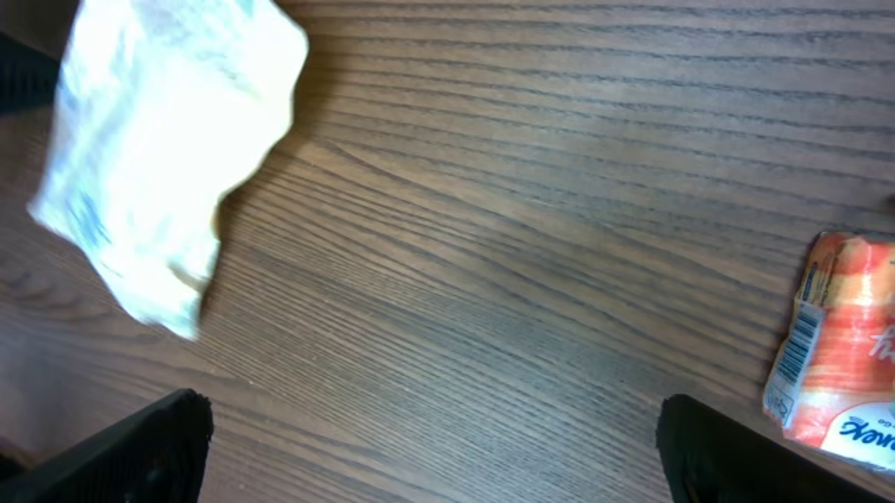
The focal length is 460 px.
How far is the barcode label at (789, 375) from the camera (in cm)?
17.2
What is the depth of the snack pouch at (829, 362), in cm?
16.0
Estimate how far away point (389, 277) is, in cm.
23.8
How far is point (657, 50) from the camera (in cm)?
17.6
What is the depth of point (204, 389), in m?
0.307
